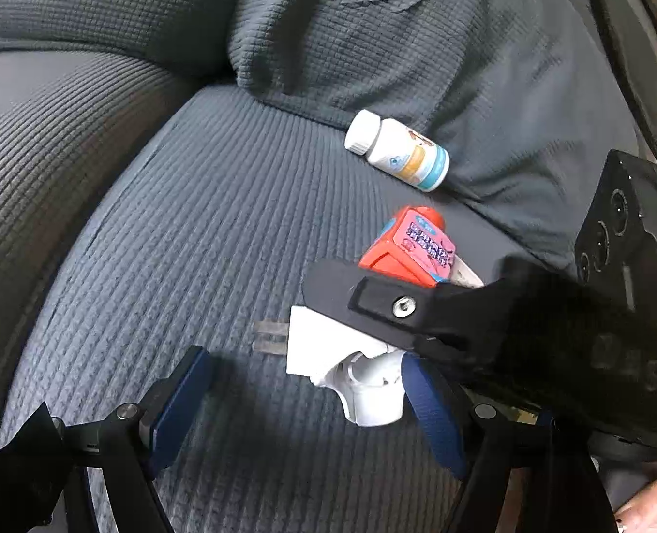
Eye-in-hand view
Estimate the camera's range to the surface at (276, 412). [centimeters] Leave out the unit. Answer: 11.1
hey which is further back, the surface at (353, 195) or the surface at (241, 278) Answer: surface at (353, 195)
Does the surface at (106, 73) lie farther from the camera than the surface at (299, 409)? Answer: yes
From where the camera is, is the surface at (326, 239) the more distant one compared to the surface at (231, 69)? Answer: no
